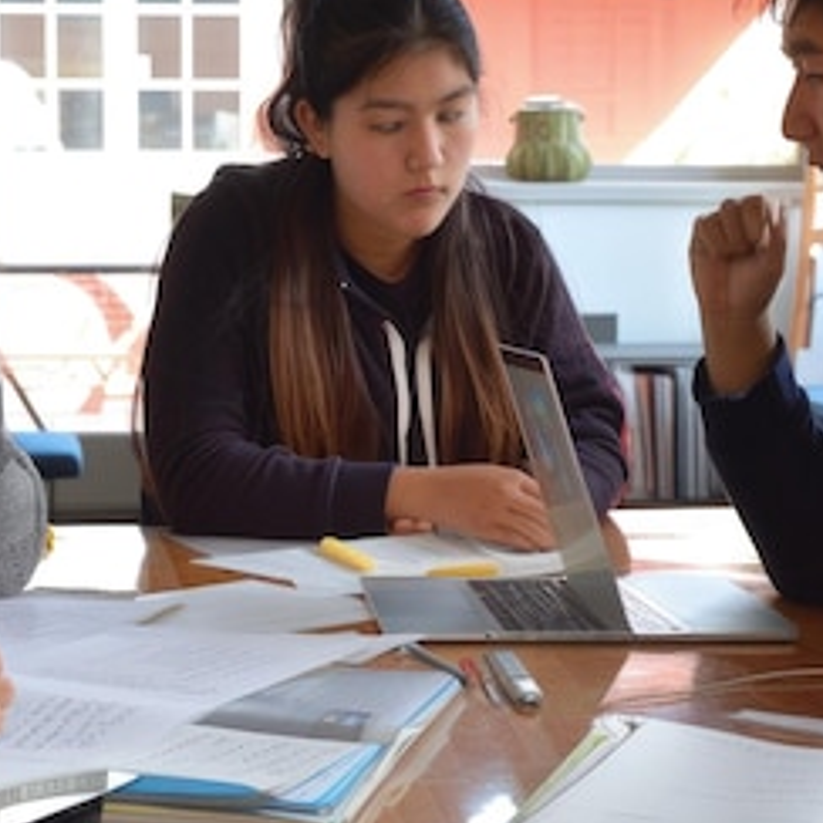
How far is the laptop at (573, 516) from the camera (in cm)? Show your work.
Edges: (374, 619), (789, 622)
Actual size parallel to the image plane ≈ 31.5 cm
Size in the image = √((789 - 374)² + (622 - 619)²) = 415 px
Focal length ≈ 2130 px
Depth = focal length · actual size / size in the image = 2130 · 31.5 / 415 = 161.7 cm
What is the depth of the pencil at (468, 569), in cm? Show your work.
Edges: (428, 572), (499, 570)
Actual size parallel to the image plane ≈ 6.0 cm
Size in the image = √((499 - 428)² + (572 - 570)²) = 71 px
Depth = focal length · actual size / size in the image = 2130 · 6.0 / 71 = 180.0 cm
